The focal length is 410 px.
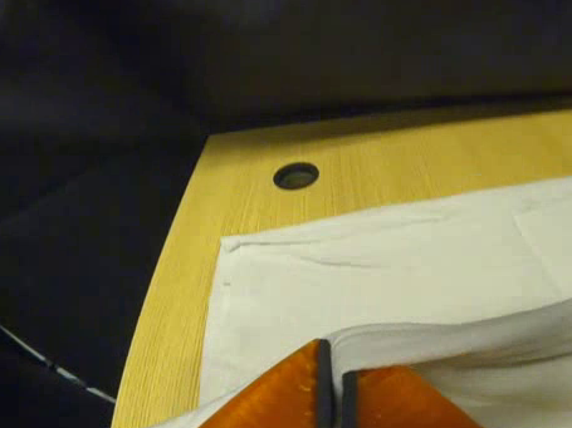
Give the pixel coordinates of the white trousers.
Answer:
(542, 266)

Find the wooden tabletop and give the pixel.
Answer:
[415,153]

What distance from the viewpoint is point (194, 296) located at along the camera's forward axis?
1.154 ft

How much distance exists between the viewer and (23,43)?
472mm

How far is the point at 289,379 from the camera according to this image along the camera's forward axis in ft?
0.375

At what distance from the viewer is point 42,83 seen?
531mm

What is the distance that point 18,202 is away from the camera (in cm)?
60.8

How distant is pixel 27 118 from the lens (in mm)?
551

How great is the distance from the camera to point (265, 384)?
0.112m
